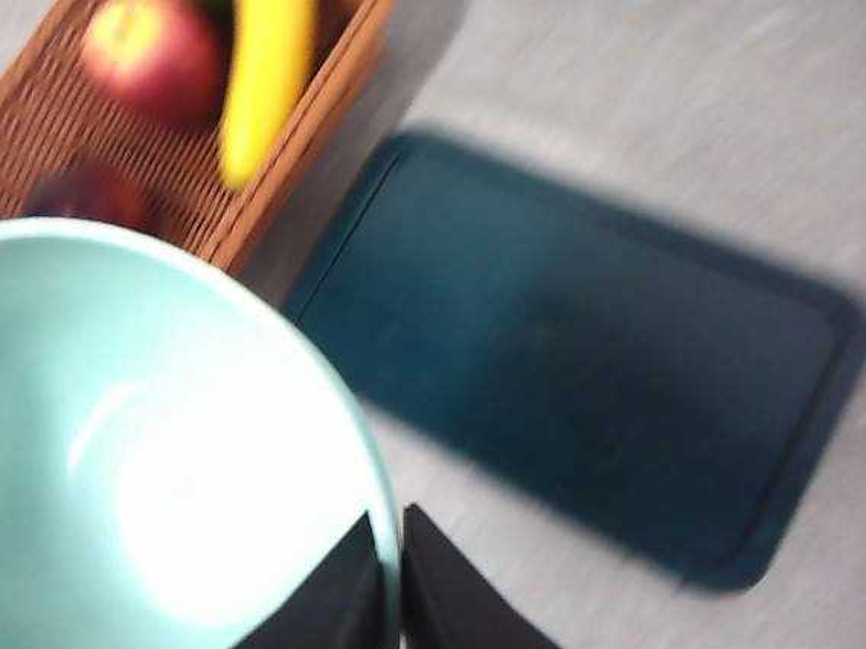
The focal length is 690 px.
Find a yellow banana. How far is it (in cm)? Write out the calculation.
Position in the image: (275, 29)
Opposite edges: (228, 89), (299, 97)
Span in the image = √((299 - 228)² + (97 - 89)²) = 71 px
True span ≈ 3.9 cm
Distance = focal length × true span / span in the image = 690 × 3.9 / 71 = 37.9 cm
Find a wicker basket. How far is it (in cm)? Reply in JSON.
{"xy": [44, 118], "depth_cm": 40.9}
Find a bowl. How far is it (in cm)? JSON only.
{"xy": [131, 457], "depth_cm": 16.7}
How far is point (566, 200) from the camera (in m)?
0.366
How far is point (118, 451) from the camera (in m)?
0.167
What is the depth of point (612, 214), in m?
0.359
